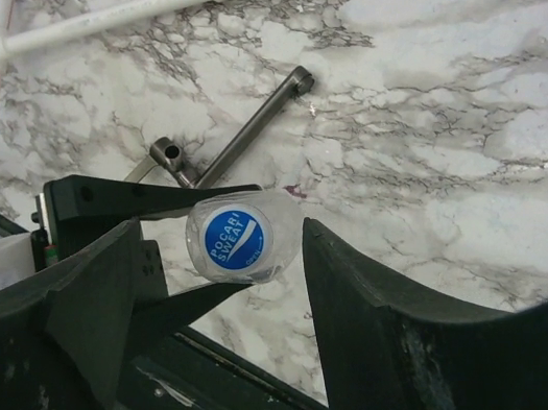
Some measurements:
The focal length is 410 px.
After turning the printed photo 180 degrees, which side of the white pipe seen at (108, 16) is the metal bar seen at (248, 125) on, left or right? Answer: left
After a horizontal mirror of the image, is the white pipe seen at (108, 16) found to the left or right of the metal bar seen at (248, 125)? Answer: right
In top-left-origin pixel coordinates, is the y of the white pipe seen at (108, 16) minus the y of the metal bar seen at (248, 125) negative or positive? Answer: negative
